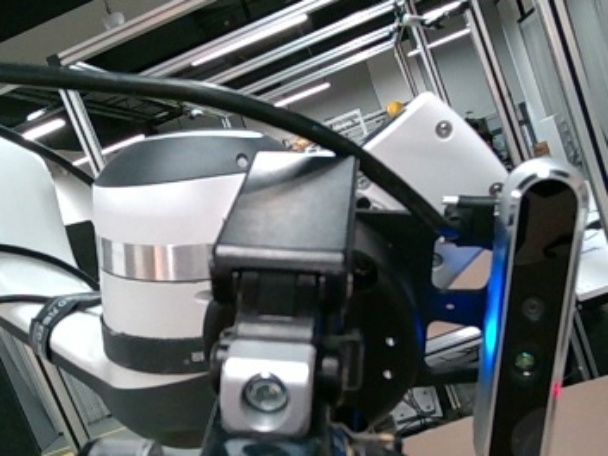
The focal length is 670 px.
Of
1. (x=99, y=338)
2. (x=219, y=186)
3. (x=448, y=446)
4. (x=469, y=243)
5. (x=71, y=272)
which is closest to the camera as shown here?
(x=469, y=243)

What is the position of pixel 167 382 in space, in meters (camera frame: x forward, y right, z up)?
(0.262, -0.055, -0.062)

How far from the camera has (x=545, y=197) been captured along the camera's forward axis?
188 mm

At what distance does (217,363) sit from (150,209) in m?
0.127

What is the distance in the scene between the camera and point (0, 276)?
0.391 m

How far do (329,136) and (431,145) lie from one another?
0.255 ft

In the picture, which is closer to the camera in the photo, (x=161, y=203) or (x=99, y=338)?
(x=161, y=203)

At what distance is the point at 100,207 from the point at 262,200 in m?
0.122

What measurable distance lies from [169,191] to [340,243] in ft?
0.393

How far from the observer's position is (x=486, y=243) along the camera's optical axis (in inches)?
8.17

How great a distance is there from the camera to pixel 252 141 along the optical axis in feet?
0.819

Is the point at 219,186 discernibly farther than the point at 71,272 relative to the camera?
No

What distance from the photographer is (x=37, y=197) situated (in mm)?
436

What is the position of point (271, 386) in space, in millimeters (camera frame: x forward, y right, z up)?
(124, -6, -30)

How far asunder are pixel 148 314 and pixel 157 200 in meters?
0.044

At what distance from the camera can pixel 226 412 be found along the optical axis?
0.122 m

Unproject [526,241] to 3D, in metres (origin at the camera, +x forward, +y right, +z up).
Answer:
(0.190, 0.063, -0.004)

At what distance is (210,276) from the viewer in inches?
5.44

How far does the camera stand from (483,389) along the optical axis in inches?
7.97

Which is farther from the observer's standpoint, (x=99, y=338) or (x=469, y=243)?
(x=99, y=338)

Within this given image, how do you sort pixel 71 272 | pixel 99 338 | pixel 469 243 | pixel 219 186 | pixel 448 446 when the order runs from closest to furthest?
pixel 469 243, pixel 219 186, pixel 99 338, pixel 71 272, pixel 448 446

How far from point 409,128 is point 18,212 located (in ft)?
0.925

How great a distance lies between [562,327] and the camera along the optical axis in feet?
0.625
